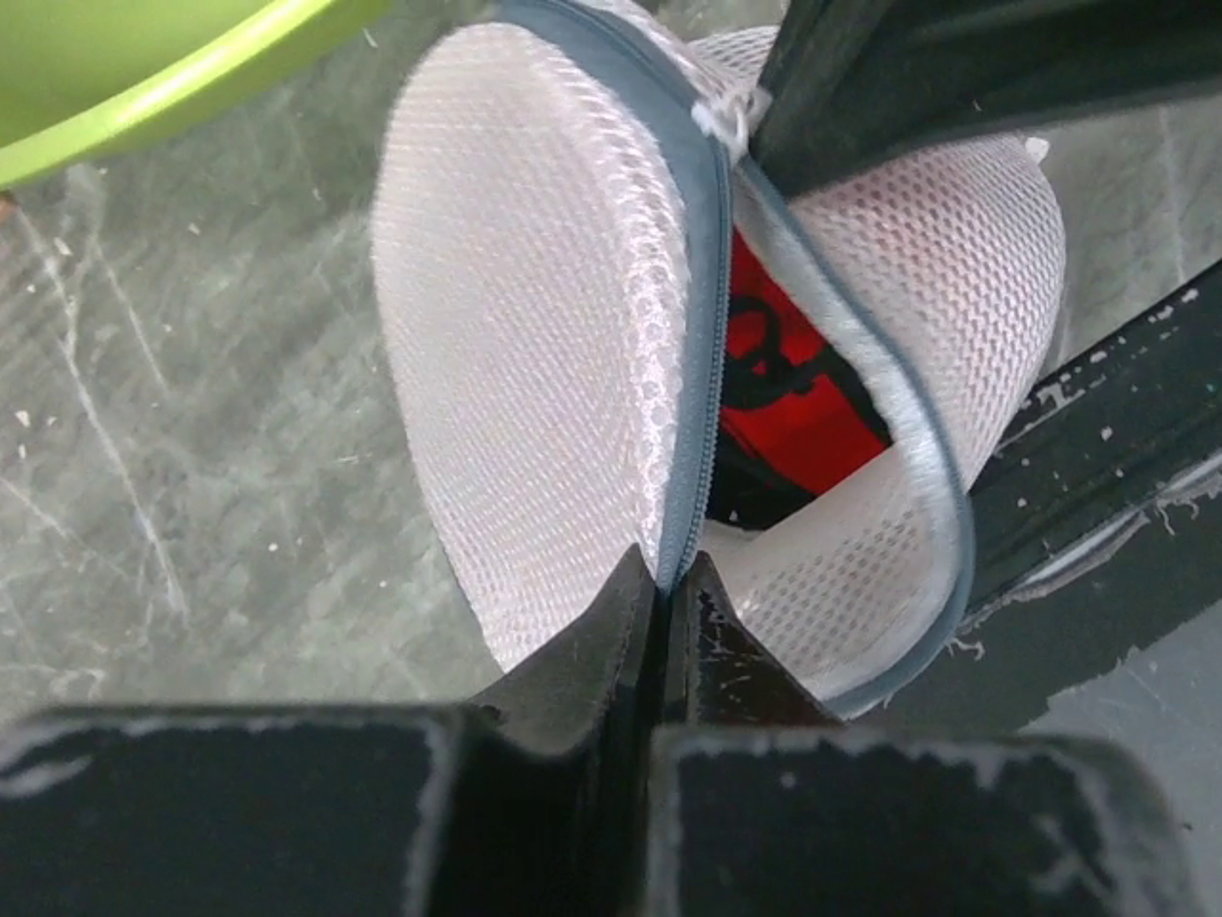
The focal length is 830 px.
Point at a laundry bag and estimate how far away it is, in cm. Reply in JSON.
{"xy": [573, 199], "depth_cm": 14.5}
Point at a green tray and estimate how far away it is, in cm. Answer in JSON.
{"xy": [46, 81], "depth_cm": 27.8}
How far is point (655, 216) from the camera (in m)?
0.132
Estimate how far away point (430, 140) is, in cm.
17.4
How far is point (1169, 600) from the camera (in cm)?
32.6
